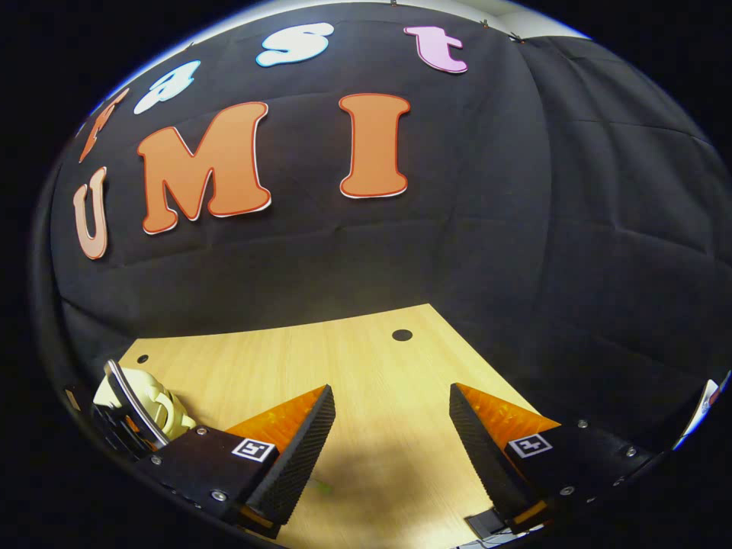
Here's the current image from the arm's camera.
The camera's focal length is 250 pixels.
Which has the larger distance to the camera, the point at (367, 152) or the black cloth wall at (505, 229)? the black cloth wall at (505, 229)
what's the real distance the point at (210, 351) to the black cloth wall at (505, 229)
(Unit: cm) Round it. 91 centimeters
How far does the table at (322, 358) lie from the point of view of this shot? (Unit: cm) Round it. 52 centimeters
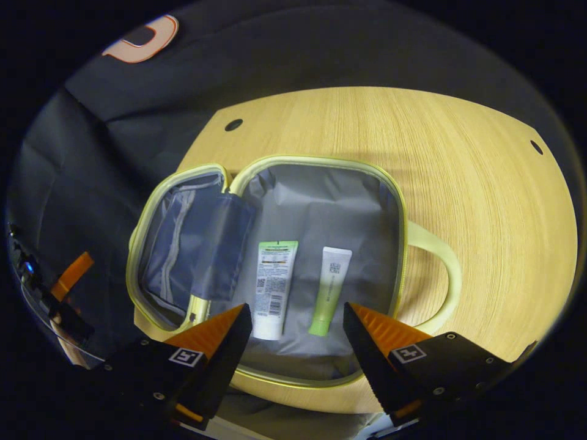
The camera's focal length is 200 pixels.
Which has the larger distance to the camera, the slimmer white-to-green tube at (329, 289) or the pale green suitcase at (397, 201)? the slimmer white-to-green tube
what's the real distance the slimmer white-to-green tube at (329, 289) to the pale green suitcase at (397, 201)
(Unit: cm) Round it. 13 centimeters
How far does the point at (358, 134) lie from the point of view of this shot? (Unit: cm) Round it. 32 centimeters
